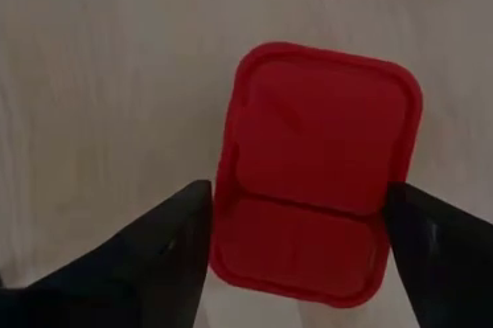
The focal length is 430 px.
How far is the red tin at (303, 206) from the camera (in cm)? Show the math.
Actual size: about 6.4 cm
Endpoints: (285, 295), (337, 52)
Apparent size = sqrt((337 - 285)^2 + (295 - 52)^2) = 249 px
Distance from the camera = focal length * actual size / apparent size = 430 * 6.4 / 249 = 11.1 cm
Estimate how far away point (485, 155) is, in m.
0.18
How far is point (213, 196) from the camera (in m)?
0.11
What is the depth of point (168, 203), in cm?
9.1
